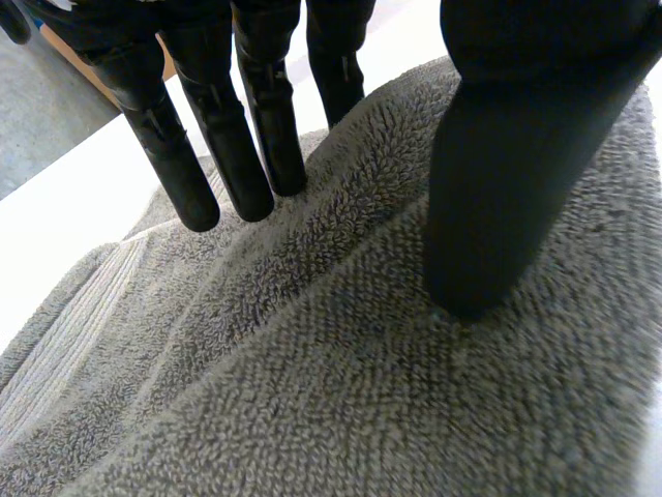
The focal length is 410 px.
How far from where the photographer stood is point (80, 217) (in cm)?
38.3

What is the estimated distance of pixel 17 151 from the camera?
85.7 centimetres

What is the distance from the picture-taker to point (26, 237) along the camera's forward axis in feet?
1.46

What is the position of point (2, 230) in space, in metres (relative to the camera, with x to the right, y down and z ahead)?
(-0.437, -0.029, 0.533)

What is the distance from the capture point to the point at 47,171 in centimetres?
64.6

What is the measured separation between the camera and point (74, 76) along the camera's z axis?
110.7cm

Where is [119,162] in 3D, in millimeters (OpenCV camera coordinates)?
(-230, -98, 437)

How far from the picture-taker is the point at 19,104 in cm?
90.8

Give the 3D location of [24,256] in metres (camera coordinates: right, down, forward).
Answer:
(-0.306, 0.004, 0.400)

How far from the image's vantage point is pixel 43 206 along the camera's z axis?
1.620 ft

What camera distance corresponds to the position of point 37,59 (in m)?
1.00

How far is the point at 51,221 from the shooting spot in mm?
434
